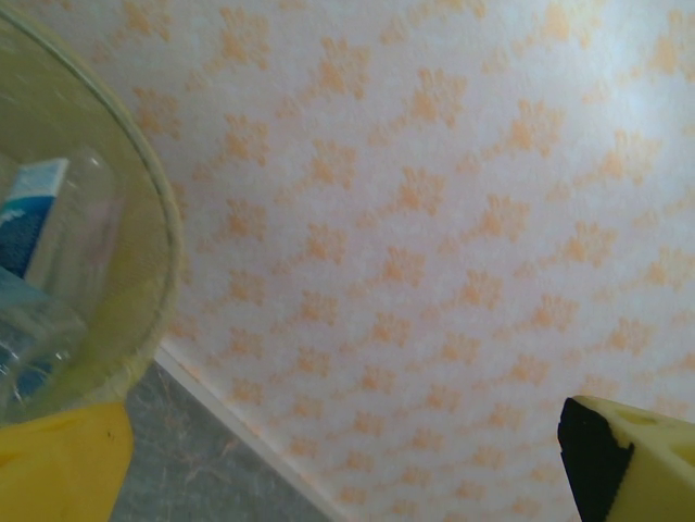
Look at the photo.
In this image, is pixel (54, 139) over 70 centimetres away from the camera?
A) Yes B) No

B) No

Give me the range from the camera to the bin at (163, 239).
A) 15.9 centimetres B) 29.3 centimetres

B) 29.3 centimetres

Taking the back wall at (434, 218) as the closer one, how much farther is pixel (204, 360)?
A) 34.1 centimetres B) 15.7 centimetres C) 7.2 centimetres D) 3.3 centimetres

B) 15.7 centimetres

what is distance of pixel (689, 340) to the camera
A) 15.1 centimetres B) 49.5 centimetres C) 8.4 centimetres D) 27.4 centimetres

B) 49.5 centimetres

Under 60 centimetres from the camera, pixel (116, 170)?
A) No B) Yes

B) Yes

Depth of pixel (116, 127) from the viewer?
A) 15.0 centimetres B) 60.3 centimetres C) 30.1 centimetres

C) 30.1 centimetres

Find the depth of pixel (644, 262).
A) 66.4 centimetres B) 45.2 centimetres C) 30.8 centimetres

B) 45.2 centimetres

